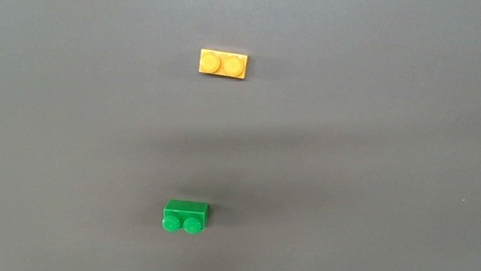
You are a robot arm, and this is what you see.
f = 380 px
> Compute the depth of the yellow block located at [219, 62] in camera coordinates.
about 49.7 centimetres
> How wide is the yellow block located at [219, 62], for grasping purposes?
about 3.2 centimetres
